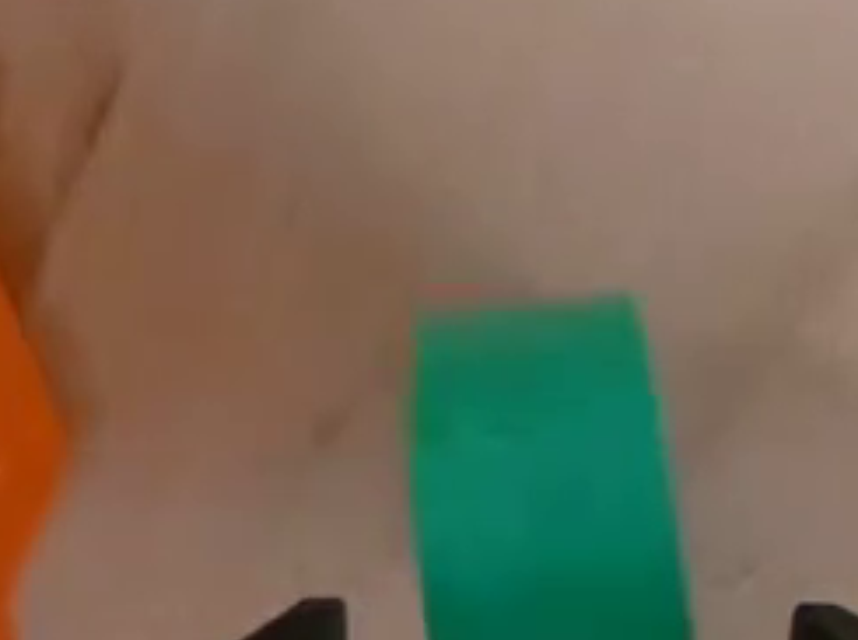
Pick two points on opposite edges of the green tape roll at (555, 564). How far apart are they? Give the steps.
Physical size ≈ 2.4 cm
Edges: (420, 590), (681, 557)
Size in pixels = sqrt((681 - 420)^2 + (590 - 557)^2) = 263 px
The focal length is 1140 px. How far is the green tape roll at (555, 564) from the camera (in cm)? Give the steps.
Distance = focal length * physical size / size in pixels = 1140 * 2.4 / 263 = 10.4 cm
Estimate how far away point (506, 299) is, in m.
0.151
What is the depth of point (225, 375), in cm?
15.7
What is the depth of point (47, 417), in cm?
15.2
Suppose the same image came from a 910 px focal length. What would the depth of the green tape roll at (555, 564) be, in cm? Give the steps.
Distance = focal length * physical size / size in pixels = 910 * 2.4 / 263 = 8.3 cm
